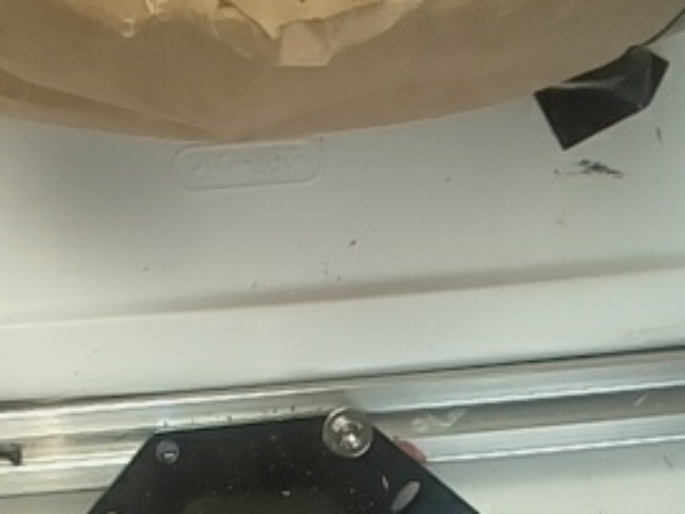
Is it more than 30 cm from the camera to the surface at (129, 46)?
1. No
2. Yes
1
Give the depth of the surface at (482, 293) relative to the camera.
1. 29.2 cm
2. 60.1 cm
1
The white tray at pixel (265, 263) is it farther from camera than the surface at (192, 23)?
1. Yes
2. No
1
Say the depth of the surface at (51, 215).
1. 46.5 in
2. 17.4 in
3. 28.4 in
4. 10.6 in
4
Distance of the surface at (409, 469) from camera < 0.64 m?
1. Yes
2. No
1
